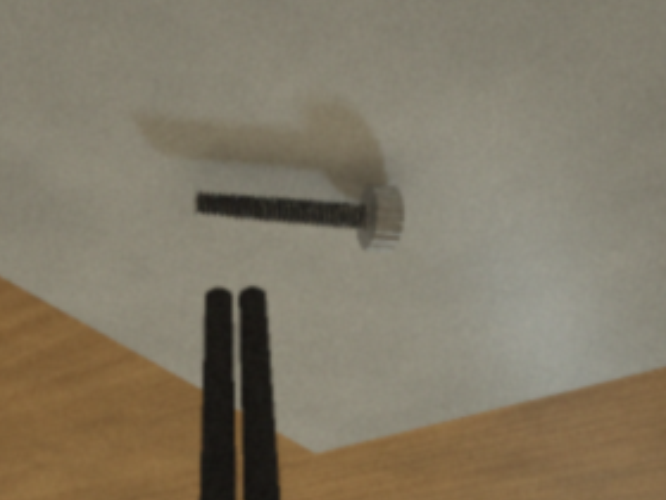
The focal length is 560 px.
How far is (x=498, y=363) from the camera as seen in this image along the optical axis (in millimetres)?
264

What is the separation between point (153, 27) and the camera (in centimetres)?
12.0

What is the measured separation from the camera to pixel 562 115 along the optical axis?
15.5 centimetres

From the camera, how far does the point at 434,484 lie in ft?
1.32

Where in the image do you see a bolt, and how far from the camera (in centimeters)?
(369, 217), 16.0 centimeters

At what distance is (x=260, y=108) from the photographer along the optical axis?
141mm

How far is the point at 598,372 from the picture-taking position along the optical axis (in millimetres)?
280

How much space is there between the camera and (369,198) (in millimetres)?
162
